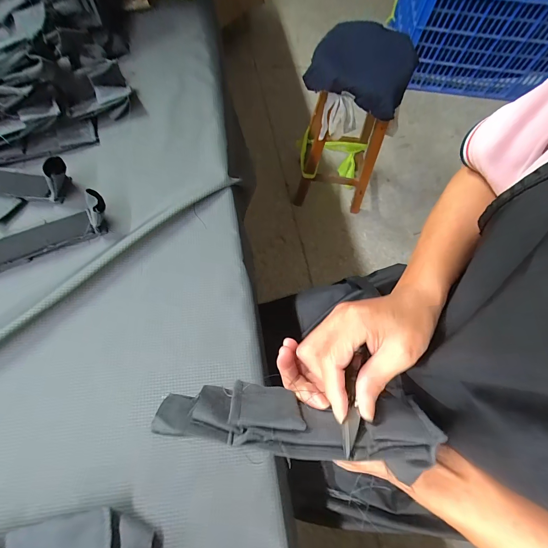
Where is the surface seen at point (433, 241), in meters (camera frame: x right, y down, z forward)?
(0.159, -0.032, 0.296)

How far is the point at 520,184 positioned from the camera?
0.200 metres

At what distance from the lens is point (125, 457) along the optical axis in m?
0.298

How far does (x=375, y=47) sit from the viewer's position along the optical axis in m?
0.770

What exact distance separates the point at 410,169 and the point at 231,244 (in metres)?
1.358

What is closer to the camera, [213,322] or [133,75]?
[213,322]

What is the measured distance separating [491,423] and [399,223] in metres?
1.308

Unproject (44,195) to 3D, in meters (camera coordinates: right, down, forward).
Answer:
(-0.319, -0.109, 0.414)

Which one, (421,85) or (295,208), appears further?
(421,85)

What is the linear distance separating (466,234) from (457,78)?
1.740 meters

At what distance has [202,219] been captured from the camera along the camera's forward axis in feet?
1.349

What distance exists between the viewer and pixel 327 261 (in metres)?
1.319

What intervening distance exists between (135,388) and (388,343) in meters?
0.270

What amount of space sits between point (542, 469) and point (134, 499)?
0.325 metres

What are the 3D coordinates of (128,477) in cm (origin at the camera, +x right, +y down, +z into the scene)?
(-14.3, 20.0, 29.2)

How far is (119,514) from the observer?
27.4cm

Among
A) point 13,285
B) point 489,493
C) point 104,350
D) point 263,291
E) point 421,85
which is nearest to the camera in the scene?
point 489,493

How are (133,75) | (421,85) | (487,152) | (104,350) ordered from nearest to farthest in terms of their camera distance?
1. (487,152)
2. (104,350)
3. (133,75)
4. (421,85)

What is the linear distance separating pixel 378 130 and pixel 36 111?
0.881 m

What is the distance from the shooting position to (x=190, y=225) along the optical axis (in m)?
0.401

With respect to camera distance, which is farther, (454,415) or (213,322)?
(213,322)

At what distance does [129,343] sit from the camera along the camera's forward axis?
1.110 feet

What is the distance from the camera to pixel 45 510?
0.278 m
